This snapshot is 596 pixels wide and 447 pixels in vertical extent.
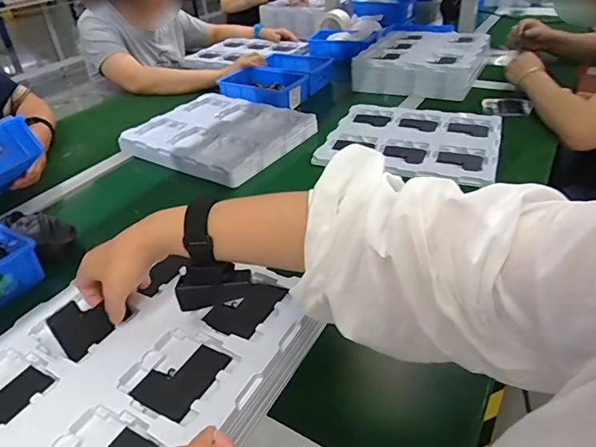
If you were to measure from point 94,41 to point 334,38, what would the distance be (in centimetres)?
69.2

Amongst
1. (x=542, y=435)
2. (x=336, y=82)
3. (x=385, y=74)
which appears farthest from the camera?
(x=336, y=82)

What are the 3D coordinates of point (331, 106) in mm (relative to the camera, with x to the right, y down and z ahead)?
(90, -314, 1212)

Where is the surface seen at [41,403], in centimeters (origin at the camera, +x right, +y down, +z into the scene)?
(-23.4, 16.4, 41.0)

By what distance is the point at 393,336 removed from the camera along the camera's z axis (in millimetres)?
369

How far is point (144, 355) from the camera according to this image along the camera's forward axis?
447 millimetres

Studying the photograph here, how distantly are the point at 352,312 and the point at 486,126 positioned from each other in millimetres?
694

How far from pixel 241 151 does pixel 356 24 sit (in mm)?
882

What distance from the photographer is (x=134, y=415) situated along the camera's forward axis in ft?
1.28

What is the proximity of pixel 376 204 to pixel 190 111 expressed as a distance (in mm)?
792

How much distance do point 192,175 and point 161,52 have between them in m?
0.80

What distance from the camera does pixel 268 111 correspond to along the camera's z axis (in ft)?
3.31

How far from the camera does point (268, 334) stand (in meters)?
0.46

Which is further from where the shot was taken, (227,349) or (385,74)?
(385,74)

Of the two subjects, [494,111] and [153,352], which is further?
[494,111]

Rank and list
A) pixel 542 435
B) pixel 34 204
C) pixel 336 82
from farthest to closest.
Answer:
1. pixel 336 82
2. pixel 34 204
3. pixel 542 435

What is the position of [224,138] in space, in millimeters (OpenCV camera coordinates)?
(-147, -169, 900)

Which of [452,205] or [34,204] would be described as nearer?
[452,205]

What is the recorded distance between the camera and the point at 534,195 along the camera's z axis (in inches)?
12.23

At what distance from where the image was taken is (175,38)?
1514 millimetres

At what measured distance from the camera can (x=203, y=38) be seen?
164.1cm

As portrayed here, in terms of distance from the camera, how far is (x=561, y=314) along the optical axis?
0.844 ft

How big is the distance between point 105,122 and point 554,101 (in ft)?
3.26
